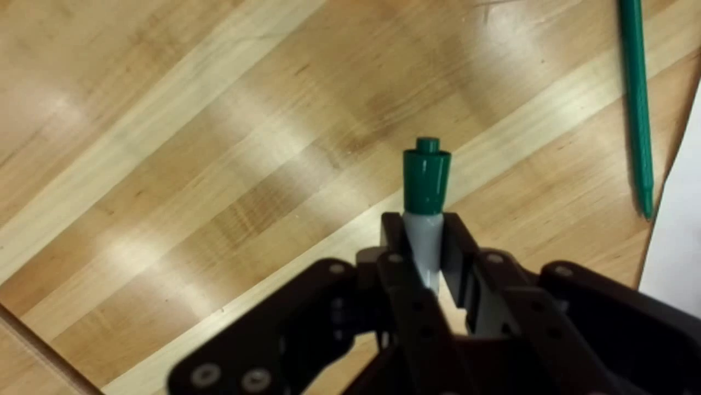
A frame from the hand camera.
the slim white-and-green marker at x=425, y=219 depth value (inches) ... 6.2
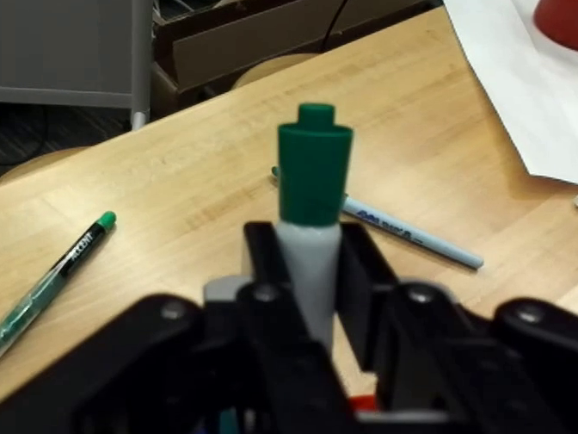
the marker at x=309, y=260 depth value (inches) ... 6.3
